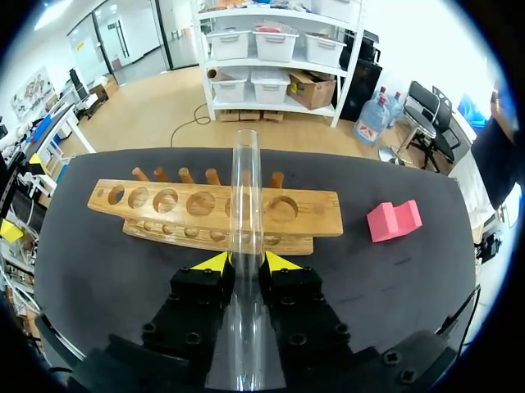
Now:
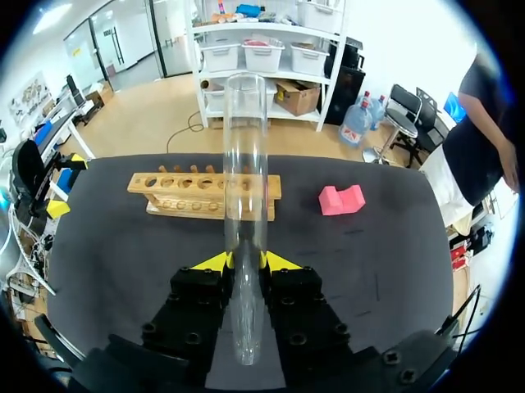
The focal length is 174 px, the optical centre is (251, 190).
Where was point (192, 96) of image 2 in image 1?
[198, 88]
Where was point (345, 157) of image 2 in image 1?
[362, 155]
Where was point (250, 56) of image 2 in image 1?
[262, 43]
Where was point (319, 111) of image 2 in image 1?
[334, 106]
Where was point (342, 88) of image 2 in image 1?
[357, 82]
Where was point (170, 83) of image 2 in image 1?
[176, 76]
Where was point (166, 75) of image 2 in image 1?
[172, 68]
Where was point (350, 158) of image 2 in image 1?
[367, 156]
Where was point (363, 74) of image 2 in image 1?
[380, 68]
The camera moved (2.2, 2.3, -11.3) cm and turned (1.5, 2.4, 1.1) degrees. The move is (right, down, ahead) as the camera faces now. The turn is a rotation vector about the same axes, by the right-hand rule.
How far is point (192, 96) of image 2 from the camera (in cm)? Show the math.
Same point in image 1: (198, 88)
Lens distortion: too large to triangulate
Depth ≈ 204.6 cm
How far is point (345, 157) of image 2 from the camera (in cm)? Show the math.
Same point in image 1: (362, 155)
Lens distortion: too large to triangulate
Depth ≈ 143.3 cm
